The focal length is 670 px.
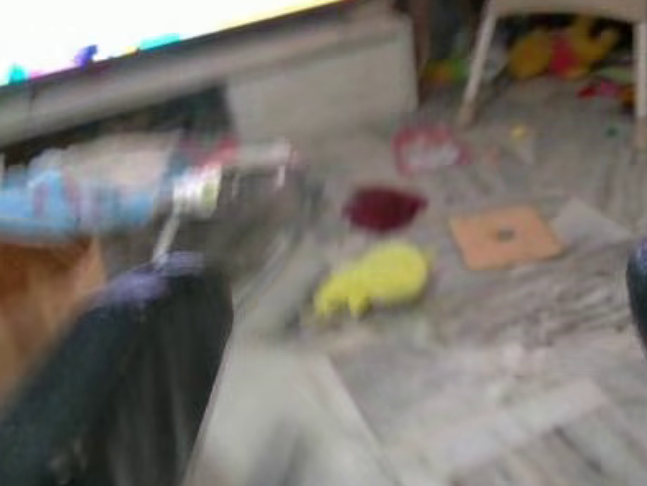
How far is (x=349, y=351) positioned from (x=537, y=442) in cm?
39.2

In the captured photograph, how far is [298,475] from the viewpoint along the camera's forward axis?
1070 mm

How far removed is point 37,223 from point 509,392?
83.8cm

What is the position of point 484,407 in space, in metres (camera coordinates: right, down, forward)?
(0.270, 0.274, 1.103)

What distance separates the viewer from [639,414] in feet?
3.386

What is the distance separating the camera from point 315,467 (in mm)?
1075

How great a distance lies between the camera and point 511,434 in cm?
105.3

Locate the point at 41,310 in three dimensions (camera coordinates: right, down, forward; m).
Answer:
(-0.411, 0.099, 1.041)

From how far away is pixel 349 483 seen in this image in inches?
40.92

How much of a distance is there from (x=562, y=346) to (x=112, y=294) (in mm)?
1202

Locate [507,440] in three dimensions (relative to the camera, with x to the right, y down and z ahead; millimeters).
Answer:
(292, 313, 1042)

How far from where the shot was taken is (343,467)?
1.064 m

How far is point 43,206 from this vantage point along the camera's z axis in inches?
51.27

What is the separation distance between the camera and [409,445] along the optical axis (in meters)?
1.074

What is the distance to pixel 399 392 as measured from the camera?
1167 millimetres
